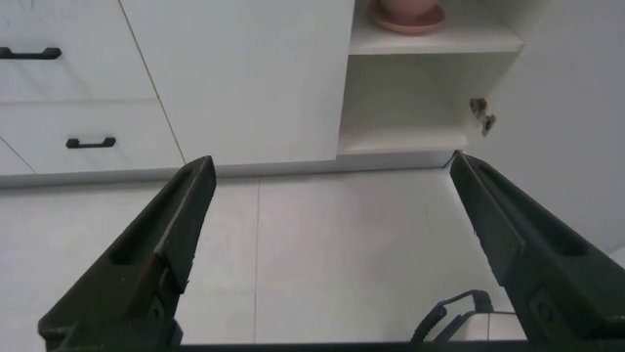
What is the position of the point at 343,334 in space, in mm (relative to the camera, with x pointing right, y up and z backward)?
(74, -327, -678)

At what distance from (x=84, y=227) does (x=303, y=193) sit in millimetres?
581

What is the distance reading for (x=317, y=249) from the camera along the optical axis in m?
0.806

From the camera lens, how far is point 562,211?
25.24 inches

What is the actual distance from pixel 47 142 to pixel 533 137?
1.092 meters

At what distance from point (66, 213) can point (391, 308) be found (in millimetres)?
869

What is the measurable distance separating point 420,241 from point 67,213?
3.089ft

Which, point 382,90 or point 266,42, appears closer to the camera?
point 266,42

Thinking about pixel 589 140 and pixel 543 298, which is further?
pixel 589 140

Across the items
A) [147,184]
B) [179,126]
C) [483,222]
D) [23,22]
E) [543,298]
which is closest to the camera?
[543,298]

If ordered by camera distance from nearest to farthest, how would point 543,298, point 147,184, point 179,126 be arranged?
point 543,298 < point 179,126 < point 147,184

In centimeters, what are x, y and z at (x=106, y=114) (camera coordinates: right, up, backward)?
(-43.3, 14.3, -68.3)

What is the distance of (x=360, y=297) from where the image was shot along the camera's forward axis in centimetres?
73.0

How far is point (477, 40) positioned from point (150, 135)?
29.25 inches

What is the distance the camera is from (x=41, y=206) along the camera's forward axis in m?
0.863

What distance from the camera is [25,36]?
1.806 ft

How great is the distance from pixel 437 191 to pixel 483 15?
1.544 feet

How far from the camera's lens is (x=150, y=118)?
70.1 centimetres

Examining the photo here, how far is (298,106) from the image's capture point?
713mm

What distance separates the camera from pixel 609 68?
522 millimetres

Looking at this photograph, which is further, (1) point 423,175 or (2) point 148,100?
(1) point 423,175

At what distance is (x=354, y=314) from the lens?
0.705m

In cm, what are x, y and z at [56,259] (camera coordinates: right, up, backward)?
(-61.4, -19.0, -77.1)
